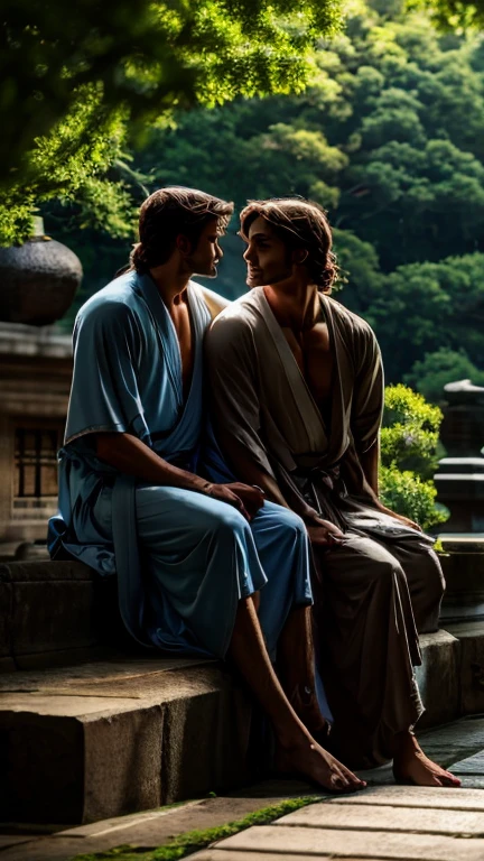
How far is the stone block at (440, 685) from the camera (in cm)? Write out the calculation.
Endpoints: (437, 631), (437, 726)
Real size ≈ 37.5 cm
Apparent size = 726 − 631 = 95 px
Focal length ≈ 1570 px
Distance from the camera = focal length × real size / apparent size = 1570 × 37.5 / 95 = 619.7 cm
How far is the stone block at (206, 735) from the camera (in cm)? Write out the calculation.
Endpoints: (209, 669), (205, 795)
Real size ≈ 36.7 cm
Apparent size = √((209 − 205)² + (795 − 669)²) = 126 px
Distance from the camera = focal length × real size / apparent size = 1570 × 36.7 / 126 = 457.3 cm
